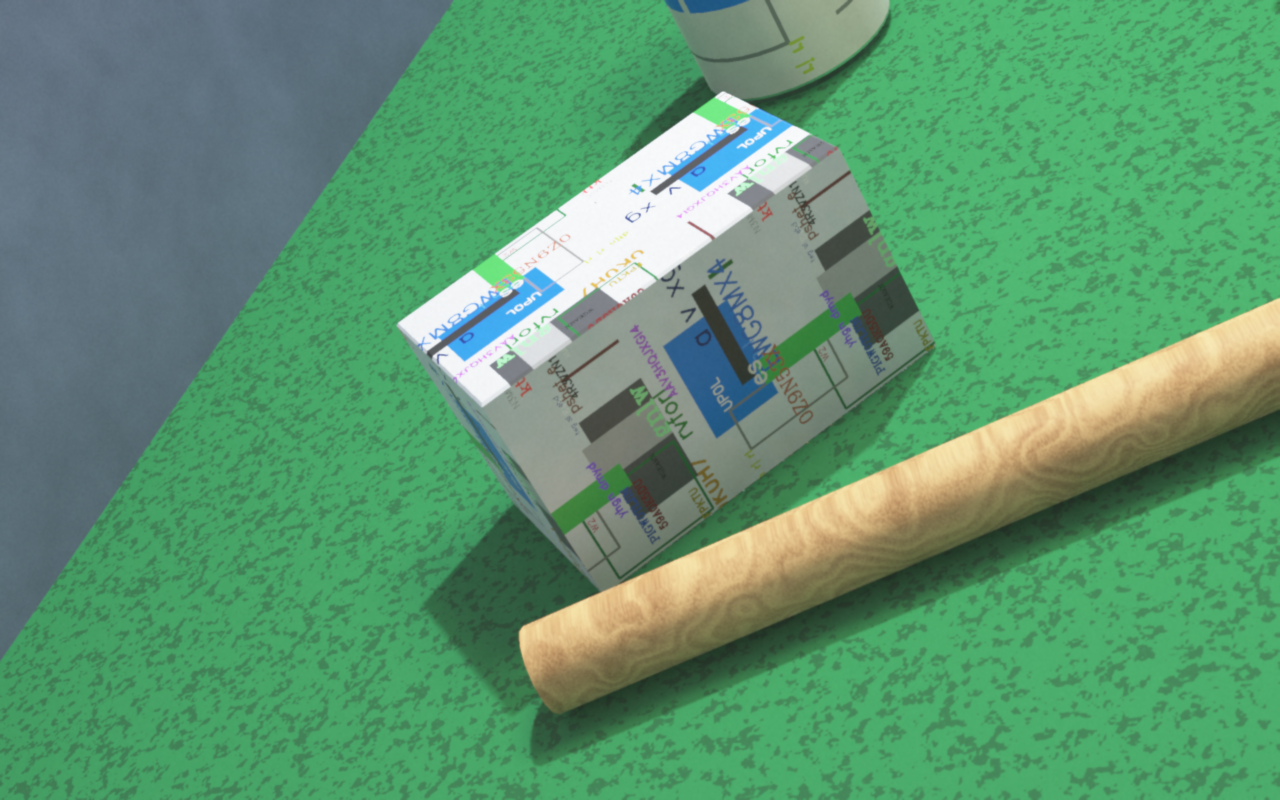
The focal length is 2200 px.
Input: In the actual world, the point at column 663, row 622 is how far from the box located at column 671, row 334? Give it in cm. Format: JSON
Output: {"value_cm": 8.2}
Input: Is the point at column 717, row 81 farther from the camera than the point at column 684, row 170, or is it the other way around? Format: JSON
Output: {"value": "point at column 717, row 81"}
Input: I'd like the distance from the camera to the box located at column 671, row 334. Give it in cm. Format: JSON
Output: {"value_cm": 59.6}
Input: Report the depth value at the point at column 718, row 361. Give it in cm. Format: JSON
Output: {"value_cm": 60.5}
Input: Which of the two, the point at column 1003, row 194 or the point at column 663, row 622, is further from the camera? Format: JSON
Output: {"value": "point at column 1003, row 194"}
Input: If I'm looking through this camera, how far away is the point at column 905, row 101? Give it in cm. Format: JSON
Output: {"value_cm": 75.6}
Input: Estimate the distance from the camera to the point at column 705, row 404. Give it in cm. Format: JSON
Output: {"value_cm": 60.8}
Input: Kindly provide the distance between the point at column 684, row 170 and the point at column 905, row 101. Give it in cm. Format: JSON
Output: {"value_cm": 15.5}
